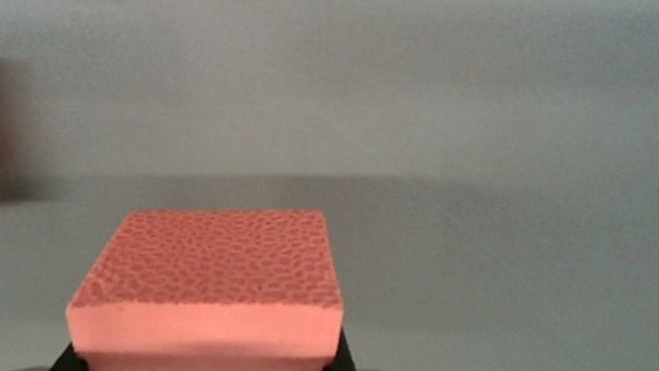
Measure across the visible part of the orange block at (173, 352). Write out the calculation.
True size ≈ 5.8 cm
Endpoints: (78, 352), (333, 352)
Apparent size = 333 - 78 = 255 px
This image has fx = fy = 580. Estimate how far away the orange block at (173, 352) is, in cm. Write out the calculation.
Depth = focal length · true size / apparent size = 580 · 5.8 / 255 = 13.2 cm
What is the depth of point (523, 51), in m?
0.218
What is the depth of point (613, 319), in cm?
24.3
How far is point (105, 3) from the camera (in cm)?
22.9
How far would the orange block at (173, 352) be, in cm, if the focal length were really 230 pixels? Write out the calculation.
Depth = focal length · true size / apparent size = 230 · 5.8 / 255 = 5.2 cm
